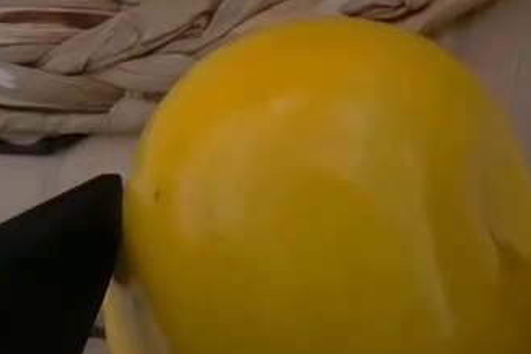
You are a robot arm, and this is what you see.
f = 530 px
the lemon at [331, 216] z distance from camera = 3 in.
